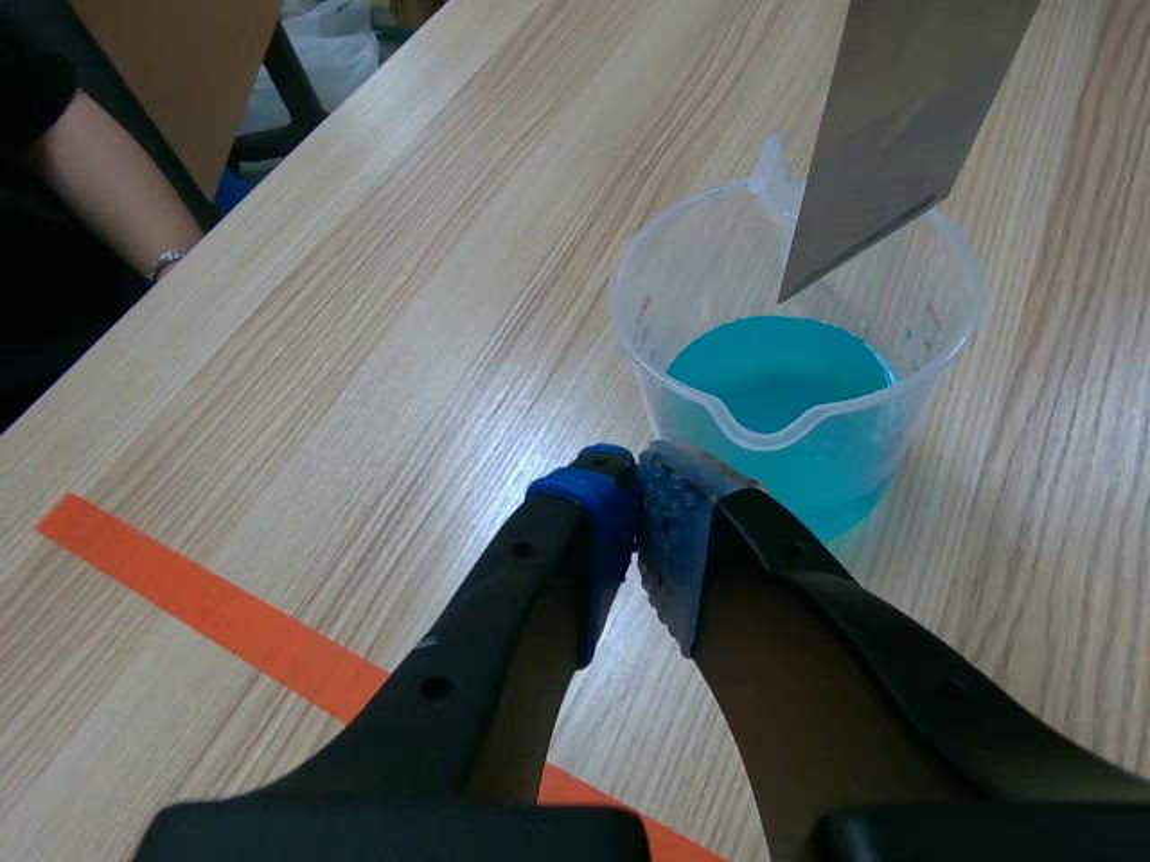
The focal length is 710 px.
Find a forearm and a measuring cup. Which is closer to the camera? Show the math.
Forearm: at (85, 157), depth ≈ 56.6 cm
Measuring cup: at (701, 270), depth ≈ 22.8 cm
Comparison: 22.8 < 56.6
Closer to the camera: measuring cup
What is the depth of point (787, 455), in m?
0.177
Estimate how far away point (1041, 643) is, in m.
0.207
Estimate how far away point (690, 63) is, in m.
0.406
